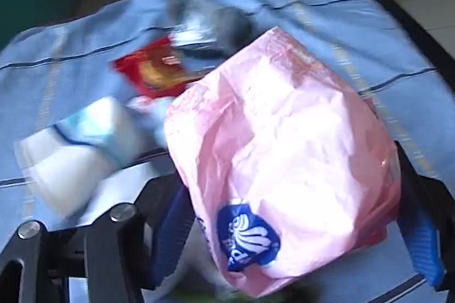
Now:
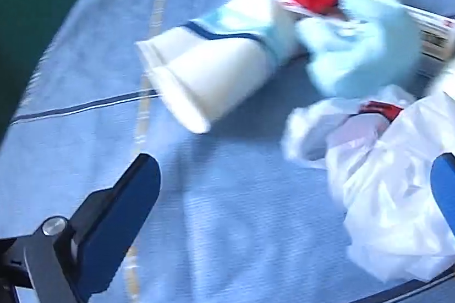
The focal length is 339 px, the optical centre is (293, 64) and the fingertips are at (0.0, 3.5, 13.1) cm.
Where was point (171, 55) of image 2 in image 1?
[38, 158]
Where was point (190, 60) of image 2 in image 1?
[50, 163]
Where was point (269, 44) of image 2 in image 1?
[111, 151]
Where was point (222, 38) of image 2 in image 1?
[75, 145]
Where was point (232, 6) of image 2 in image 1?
[89, 111]
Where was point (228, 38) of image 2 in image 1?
[79, 145]
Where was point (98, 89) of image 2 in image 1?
out of view
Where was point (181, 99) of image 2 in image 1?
[44, 196]
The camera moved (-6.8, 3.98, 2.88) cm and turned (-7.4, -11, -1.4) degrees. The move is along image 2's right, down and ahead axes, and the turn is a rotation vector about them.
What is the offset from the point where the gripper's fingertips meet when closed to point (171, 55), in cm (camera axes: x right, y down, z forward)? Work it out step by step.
Same point in image 1: (38, 158)
Lens distortion: too large to triangulate
Estimated depth ≈ 18.0 cm
Right of the camera ≈ -6.8 cm
Down from the camera ≈ -0.5 cm
From the fingertips = (right, down, depth) - fingertips = (-6.8, -0.5, 18.0) - (0.0, 3.5, 13.1) = (-6.8, -4.0, 4.9) cm
Between the fingers? no
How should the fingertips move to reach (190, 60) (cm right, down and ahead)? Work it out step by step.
Same point in image 1: (50, 163)
Lens distortion: too large to triangulate
Estimated depth ≈ 17.4 cm
Right of the camera ≈ -5.5 cm
Down from the camera ≈ -0.2 cm
From the fingertips = (right, down, depth) - fingertips = (-5.5, -0.2, 17.4) - (0.0, 3.5, 13.1) = (-5.5, -3.7, 4.3) cm
Between the fingers? no
